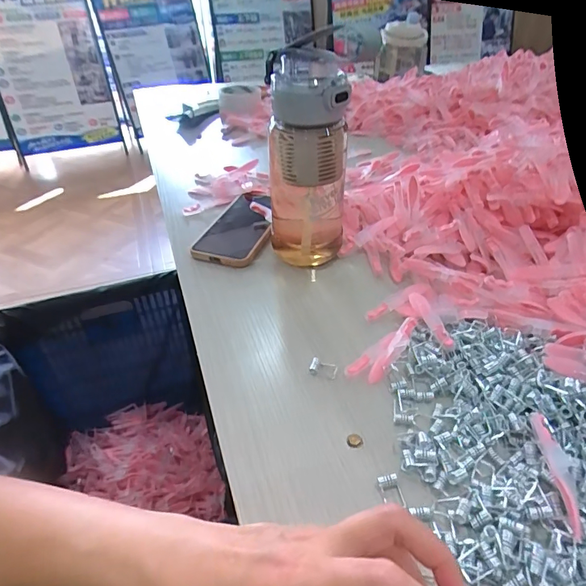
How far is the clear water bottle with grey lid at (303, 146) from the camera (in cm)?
45.8
